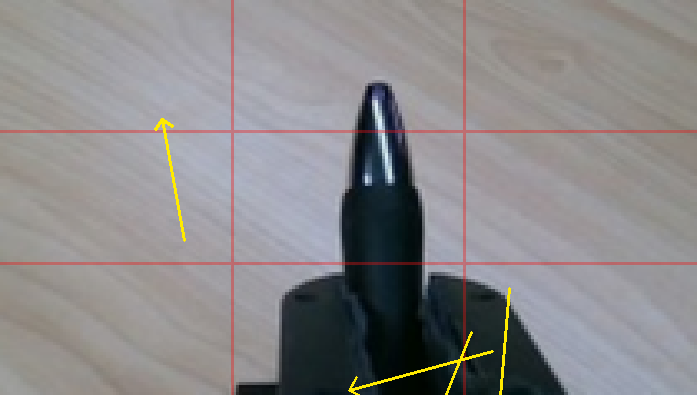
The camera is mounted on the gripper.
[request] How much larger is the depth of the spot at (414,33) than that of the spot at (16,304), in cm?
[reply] 5.9
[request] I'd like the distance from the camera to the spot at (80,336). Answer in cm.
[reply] 24.3
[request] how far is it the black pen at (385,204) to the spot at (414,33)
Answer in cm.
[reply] 22.4
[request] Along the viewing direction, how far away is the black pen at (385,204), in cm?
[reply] 9.3
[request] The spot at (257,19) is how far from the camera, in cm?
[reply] 31.1
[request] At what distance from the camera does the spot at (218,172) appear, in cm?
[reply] 27.5
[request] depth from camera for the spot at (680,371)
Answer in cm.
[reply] 23.7
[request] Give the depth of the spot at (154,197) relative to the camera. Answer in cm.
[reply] 27.0
